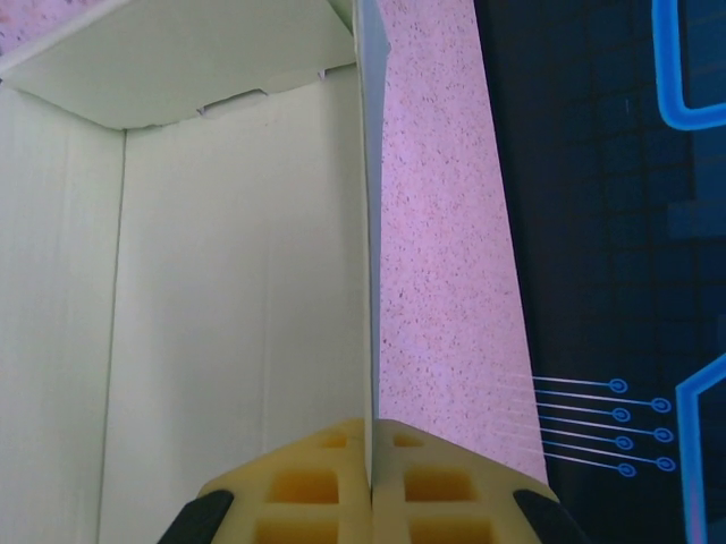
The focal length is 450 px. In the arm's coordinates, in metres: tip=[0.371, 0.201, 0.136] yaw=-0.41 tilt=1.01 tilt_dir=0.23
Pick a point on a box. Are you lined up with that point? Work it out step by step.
Box: pixel (227, 283)
Where the gripper would land if lowered straight down: (211, 404)
Error right in the picture ≈ 0.004 m
Error up in the picture ≈ 0.036 m
Picture right, in the arm's axes = (cos(yaw), sin(yaw)) = (cos(-0.41), sin(-0.41)) = (0.917, -0.399)
Picture up, in the arm's axes = (-sin(yaw), cos(yaw)) = (0.399, 0.917)
Move = error right × picture right + error up × picture up = 0.004 × (0.917, -0.399) + 0.036 × (0.399, 0.917) = (0.018, 0.031) m
Target = tip + move = (0.371, 0.201) + (0.018, 0.031) = (0.389, 0.232) m
Distance to move = √(0.018² + 0.031²) = 0.036 m
Lined up (within 0.02 m)? 0.036 ≥ 0.02, so no
